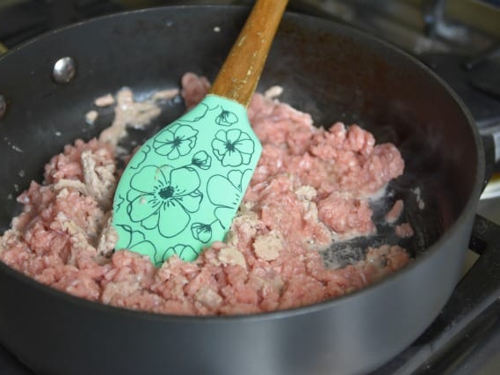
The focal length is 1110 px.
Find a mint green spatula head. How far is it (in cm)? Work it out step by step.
Pixel: (187, 183)
Endpoints: (134, 250), (243, 107)
Size in pixels = √((243 - 134)² + (250 - 107)²) = 180 px
Physical size ≈ 9.2 cm
Depth = focal length · physical size / size in pixels = 1110 · 9.2 / 180 = 56.7 cm
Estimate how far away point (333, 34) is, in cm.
62.7
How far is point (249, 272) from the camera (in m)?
0.528
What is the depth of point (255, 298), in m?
0.505
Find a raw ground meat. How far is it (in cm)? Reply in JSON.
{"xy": [256, 242], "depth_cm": 54.0}
